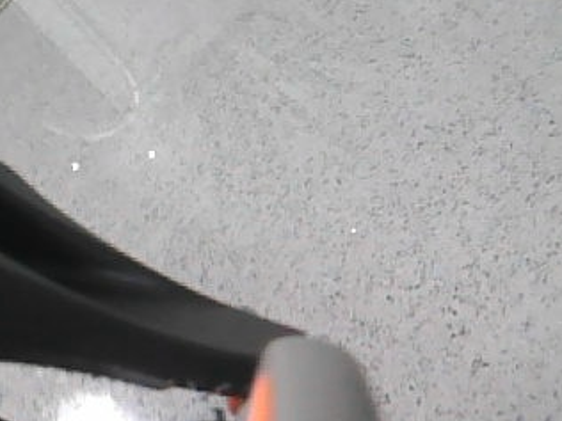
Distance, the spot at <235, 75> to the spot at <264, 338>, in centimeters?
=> about 52.4 cm
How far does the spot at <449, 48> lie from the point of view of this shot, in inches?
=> about 20.2 in
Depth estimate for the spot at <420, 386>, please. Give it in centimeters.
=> about 37.0 cm
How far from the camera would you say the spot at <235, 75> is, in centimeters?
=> about 63.5 cm
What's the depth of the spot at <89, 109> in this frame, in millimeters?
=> about 739 mm
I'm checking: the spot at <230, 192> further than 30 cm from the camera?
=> yep
